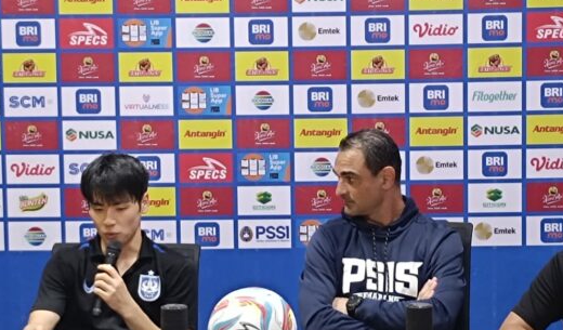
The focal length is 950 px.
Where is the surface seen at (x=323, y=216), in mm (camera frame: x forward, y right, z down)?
(4269, 188, 234)

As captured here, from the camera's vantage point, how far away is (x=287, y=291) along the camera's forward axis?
14.2 ft

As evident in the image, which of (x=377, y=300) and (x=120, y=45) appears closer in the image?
(x=377, y=300)

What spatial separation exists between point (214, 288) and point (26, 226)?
35.2 inches

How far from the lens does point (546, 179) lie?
415 centimetres

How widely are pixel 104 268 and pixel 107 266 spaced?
0.01 metres

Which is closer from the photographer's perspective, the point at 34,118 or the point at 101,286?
the point at 101,286

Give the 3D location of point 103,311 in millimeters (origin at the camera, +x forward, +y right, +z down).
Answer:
(3066, -566, 466)

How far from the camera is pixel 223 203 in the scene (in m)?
4.29

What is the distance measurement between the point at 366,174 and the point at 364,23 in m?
1.11

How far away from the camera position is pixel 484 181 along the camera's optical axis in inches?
165

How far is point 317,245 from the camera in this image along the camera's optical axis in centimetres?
329

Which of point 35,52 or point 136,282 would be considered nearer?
point 136,282

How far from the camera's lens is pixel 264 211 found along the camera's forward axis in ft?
14.1

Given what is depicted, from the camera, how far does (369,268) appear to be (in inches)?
128

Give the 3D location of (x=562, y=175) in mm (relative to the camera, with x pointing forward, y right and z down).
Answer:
(4145, 1250, 49)

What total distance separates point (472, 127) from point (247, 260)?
1.18 m

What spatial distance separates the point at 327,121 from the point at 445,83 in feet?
1.81

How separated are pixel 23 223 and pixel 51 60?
0.75 m

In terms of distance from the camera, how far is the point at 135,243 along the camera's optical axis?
10.2 feet

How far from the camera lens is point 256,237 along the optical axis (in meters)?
4.29
